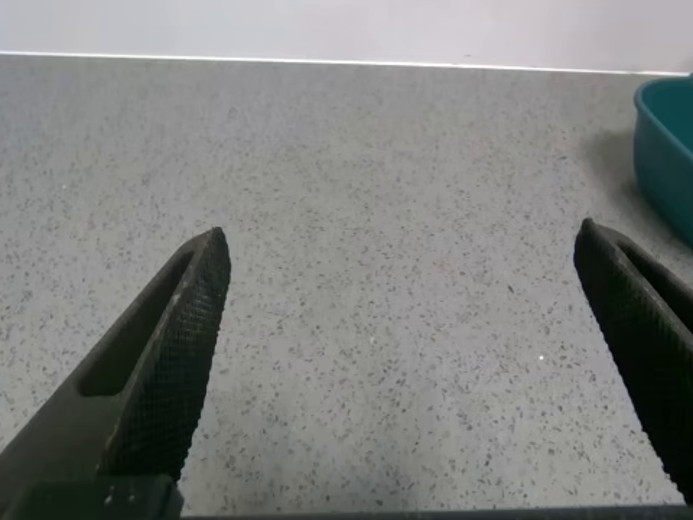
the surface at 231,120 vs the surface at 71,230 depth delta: 4.9 inches
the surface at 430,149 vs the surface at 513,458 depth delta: 8.7 inches
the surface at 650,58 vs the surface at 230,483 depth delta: 14.2 inches
